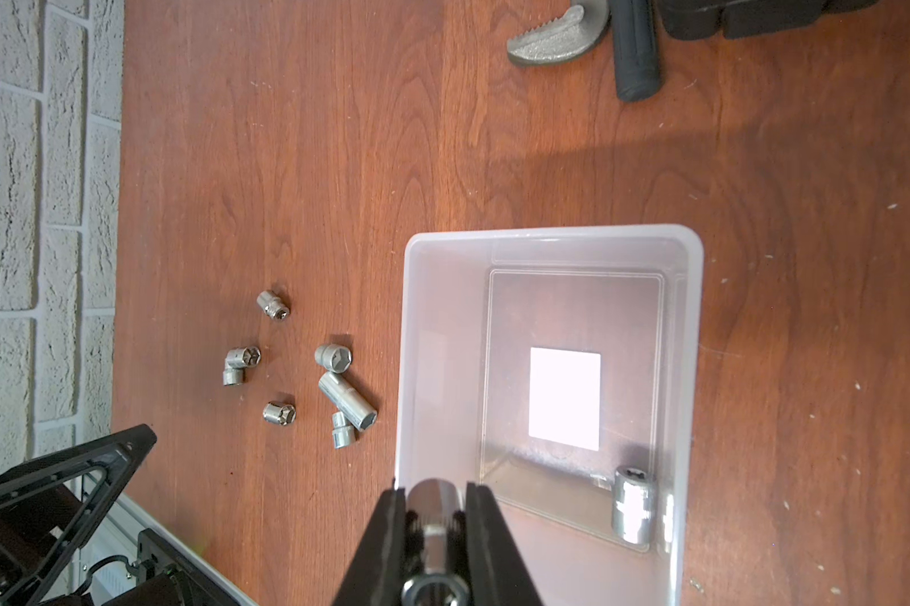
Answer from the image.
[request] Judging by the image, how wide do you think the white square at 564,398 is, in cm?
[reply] 3.6
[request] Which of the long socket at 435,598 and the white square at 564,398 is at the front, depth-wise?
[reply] long socket
